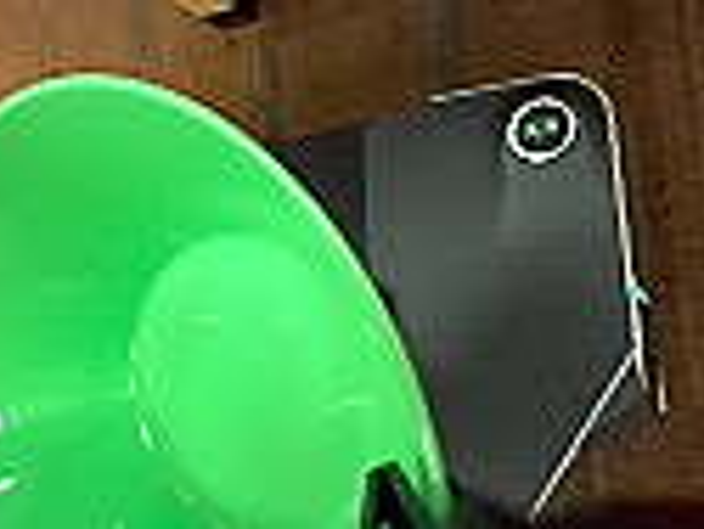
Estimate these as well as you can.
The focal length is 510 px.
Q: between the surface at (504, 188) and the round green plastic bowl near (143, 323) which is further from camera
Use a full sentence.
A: Of the surface at (504, 188) and the round green plastic bowl near (143, 323), the camera is farther from the surface at (504, 188).
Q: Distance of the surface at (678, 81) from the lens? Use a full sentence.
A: The z-distance from the camera to the surface at (678, 81) is 640 mm.
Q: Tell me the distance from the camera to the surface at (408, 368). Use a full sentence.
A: The camera sees the surface at (408, 368) at a depth of 123 mm.
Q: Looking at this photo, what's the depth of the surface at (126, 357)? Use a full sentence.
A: Seen from the camera, the surface at (126, 357) lies at a depth of 188 mm.
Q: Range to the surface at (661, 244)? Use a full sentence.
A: From the lens, the surface at (661, 244) is about 649 mm away.
